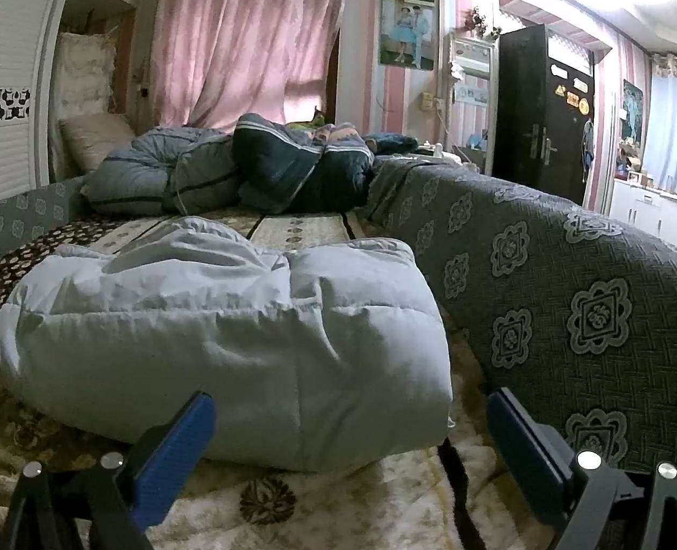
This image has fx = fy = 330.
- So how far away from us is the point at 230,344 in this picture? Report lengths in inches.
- 9.3 in.
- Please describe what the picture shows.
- Two gripper jaws are positioned before a folded, pale quilted item on a blanket-covered bed, with further bundled bedding, a curtained window and a dark door in the background.
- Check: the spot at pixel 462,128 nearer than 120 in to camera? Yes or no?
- Yes.
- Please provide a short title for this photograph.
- Folded Bedding in a Bedroom
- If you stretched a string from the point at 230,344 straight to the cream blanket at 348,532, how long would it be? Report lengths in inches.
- 6.8 in.
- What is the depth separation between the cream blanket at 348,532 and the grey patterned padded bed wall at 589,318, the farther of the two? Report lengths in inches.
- 1.8 in.
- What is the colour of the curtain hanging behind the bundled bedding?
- Pink
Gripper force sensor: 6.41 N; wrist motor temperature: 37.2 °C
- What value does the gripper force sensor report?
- The gripper force sensor reports 6.41 N.
